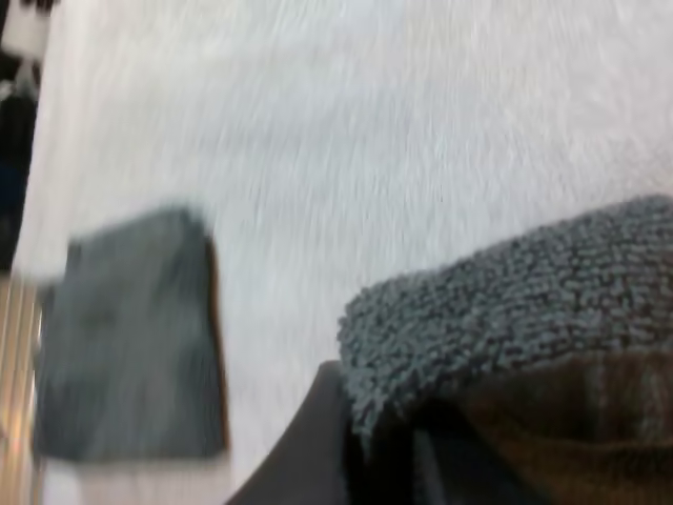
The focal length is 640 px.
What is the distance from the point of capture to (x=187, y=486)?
1.232 feet

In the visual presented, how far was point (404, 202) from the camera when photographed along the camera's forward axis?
0.32 m

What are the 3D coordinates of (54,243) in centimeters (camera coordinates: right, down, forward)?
(-22.1, -1.4, 49.2)

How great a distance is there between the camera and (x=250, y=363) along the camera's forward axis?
1.174ft

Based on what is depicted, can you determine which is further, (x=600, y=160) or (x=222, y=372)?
(x=222, y=372)

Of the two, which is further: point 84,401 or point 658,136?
point 84,401

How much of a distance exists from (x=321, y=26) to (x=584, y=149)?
6.81 inches

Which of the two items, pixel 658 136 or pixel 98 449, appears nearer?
pixel 658 136

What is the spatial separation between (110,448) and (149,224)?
0.14 m

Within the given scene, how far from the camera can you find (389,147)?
0.33 meters

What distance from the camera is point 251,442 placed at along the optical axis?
0.35 meters

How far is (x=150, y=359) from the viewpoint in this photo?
383 mm

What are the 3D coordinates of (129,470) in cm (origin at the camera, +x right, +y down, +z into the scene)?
(-13.4, 13.0, 40.3)

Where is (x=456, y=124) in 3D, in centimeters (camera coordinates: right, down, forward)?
(5.4, -6.6, 30.8)

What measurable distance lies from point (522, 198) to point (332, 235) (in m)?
0.10

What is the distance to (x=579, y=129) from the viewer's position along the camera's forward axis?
27.4cm

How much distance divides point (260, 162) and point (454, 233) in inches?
5.42

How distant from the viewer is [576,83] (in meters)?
0.28

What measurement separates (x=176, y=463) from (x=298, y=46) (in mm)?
255

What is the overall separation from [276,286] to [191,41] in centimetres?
18.9

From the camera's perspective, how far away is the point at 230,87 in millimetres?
403
